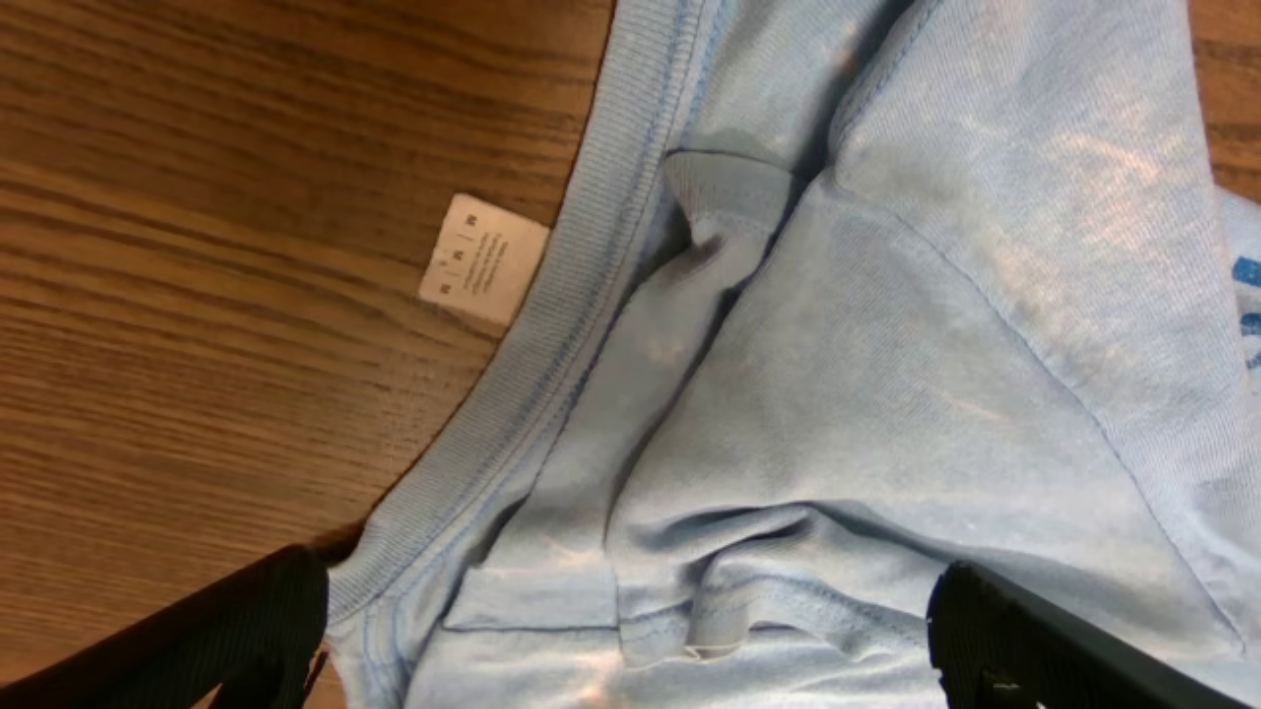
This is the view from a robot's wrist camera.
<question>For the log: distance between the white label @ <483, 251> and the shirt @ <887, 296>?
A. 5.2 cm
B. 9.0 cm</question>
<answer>B.</answer>
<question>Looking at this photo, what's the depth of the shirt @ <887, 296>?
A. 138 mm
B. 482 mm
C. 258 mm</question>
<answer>A.</answer>
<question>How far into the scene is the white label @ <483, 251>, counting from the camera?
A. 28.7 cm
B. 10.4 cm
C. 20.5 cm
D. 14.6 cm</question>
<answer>D.</answer>
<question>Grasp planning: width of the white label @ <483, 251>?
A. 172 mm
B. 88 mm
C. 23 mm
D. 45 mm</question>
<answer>C.</answer>
